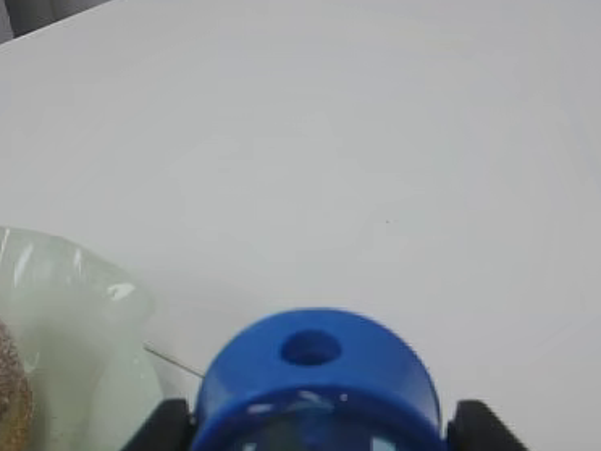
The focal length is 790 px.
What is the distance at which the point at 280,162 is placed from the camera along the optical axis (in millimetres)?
524

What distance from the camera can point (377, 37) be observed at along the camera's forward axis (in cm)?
70.8

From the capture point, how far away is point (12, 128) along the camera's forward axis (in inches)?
23.43

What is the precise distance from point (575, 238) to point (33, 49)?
523 millimetres

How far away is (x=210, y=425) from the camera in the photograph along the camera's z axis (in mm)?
101

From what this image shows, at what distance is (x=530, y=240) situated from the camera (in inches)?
16.95

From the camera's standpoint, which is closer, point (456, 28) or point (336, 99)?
point (336, 99)

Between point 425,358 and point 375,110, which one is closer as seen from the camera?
point 425,358

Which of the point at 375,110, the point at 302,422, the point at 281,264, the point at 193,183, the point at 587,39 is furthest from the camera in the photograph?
the point at 587,39

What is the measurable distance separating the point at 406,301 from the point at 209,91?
304 millimetres

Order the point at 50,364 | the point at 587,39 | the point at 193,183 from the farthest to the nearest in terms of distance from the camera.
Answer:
the point at 587,39, the point at 193,183, the point at 50,364

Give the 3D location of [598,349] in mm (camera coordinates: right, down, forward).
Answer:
(135, 56, 355)

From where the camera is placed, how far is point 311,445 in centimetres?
9.8

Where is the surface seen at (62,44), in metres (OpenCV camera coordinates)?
(-0.217, -0.165, 0.742)

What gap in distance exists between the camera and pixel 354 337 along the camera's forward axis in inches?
4.55

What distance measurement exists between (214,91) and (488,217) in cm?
26.8

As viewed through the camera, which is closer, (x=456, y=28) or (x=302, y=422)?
(x=302, y=422)

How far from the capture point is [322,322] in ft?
0.39

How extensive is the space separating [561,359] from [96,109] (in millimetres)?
406

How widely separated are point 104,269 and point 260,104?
28.5 cm

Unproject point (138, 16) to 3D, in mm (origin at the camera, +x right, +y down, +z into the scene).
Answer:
(-159, -204, 797)

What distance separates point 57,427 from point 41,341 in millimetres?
44

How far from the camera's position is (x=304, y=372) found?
10.3 cm
